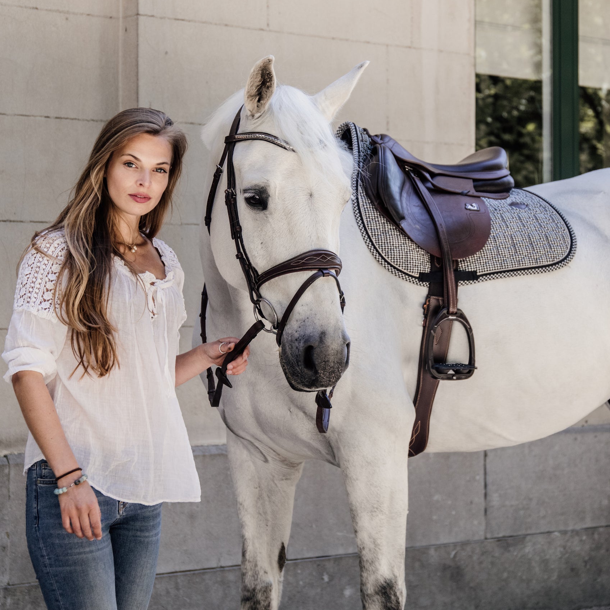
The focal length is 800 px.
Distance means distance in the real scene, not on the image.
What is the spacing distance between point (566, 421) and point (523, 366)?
349mm

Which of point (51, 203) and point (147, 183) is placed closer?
point (147, 183)

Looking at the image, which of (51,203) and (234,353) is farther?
(51,203)

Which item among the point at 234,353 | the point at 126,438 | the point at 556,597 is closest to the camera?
the point at 126,438

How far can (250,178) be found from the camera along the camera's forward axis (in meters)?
1.85

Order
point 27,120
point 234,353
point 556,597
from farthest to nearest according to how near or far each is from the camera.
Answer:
point 556,597
point 27,120
point 234,353

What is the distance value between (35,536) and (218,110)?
3.88ft

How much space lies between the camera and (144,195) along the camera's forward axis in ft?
5.84

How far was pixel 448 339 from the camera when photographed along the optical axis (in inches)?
94.0

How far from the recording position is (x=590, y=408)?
277 cm

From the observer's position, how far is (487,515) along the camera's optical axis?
3.85 meters

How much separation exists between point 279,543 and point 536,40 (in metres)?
3.30

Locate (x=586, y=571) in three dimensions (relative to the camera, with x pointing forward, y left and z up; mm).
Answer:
(4017, -1399, -1324)

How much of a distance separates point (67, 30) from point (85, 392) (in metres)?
2.15

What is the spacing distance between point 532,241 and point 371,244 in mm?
595

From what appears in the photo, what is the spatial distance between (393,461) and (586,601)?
2.38 metres

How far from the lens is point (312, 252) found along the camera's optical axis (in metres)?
1.77

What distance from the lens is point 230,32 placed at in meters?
3.45

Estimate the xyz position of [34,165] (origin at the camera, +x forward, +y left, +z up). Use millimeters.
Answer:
(3238, 1092, 562)

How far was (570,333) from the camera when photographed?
2.58 metres

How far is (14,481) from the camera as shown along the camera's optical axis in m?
3.07

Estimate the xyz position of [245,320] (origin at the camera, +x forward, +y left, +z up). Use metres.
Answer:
(2.22, 0.16, -0.04)

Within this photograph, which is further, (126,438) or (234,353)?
(234,353)
